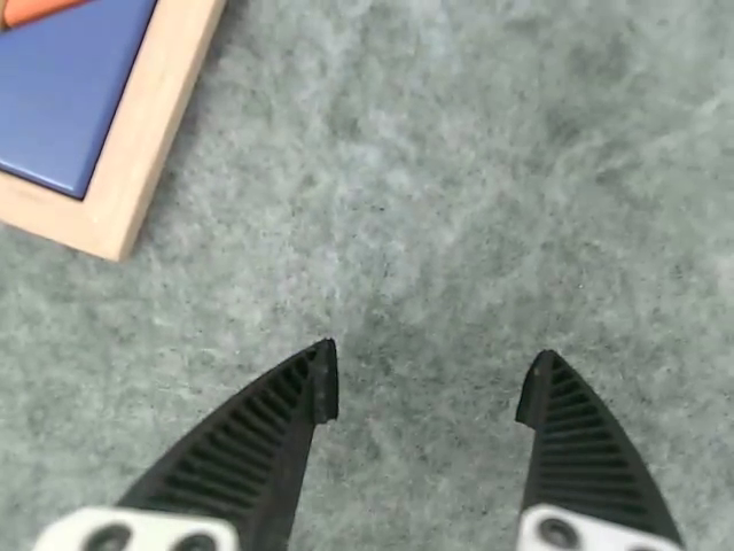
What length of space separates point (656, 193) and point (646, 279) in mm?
24

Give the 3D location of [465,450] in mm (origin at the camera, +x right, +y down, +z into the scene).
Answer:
(23, 48, 141)

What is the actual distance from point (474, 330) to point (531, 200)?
0.04 m

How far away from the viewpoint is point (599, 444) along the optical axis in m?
0.09

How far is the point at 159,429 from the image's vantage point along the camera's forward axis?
0.421 feet

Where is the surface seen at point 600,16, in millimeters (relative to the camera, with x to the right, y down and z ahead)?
(56, -65, 131)

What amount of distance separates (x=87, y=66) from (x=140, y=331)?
0.06 metres

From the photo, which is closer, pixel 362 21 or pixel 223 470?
pixel 223 470

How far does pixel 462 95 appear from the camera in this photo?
0.13 m

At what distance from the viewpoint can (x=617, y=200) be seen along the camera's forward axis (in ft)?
0.45

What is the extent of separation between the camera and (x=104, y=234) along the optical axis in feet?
0.37

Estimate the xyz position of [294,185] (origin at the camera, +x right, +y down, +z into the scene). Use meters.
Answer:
(-0.021, -0.022, 0.125)

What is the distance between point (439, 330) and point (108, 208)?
83 mm

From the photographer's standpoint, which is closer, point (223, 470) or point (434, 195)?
point (223, 470)

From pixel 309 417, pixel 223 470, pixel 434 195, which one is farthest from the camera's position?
pixel 434 195

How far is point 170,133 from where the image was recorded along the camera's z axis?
0.11 metres

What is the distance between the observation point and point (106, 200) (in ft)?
0.36

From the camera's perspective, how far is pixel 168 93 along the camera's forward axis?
0.11 m

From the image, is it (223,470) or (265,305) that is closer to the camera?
(223,470)

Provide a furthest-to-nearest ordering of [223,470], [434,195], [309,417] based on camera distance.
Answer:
1. [434,195]
2. [309,417]
3. [223,470]

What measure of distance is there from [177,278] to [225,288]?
1.1cm

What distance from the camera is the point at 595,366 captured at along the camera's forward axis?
14.5 centimetres

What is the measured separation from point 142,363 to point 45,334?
2.3 centimetres
